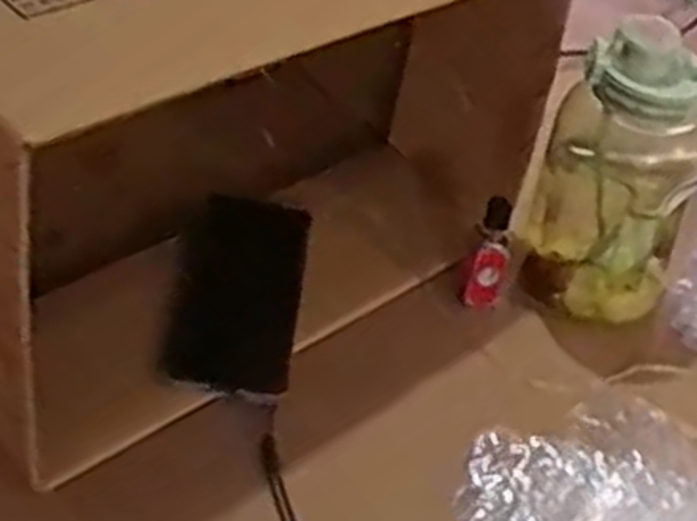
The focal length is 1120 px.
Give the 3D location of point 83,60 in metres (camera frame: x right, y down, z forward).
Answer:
(-0.169, -0.128, 0.721)

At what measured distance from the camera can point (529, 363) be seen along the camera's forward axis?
2.542 feet

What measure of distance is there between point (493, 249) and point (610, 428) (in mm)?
142

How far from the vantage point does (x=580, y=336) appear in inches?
31.25

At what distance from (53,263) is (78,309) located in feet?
0.278

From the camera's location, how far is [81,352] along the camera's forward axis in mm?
701

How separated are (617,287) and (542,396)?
9.3 cm

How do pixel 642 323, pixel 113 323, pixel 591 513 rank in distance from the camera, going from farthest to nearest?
pixel 642 323 → pixel 113 323 → pixel 591 513

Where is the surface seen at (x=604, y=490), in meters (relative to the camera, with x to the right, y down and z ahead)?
(0.150, 0.135, 0.657)

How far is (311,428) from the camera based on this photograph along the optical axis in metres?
0.743

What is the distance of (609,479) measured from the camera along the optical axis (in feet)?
2.173

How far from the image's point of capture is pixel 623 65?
2.252 ft

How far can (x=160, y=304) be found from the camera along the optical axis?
29.00 inches

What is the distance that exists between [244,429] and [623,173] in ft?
0.962

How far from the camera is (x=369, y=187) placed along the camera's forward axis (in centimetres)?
85.4

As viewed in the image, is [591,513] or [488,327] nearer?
[591,513]

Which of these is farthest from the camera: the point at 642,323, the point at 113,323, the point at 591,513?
the point at 642,323

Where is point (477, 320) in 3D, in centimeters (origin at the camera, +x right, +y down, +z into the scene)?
(9.1, 4.2, 78.3)

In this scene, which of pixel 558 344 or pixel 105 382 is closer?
pixel 105 382

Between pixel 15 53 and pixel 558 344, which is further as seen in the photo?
pixel 558 344

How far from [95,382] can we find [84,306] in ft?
0.200

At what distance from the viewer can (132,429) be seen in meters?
0.679

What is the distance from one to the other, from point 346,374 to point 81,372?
0.568 feet
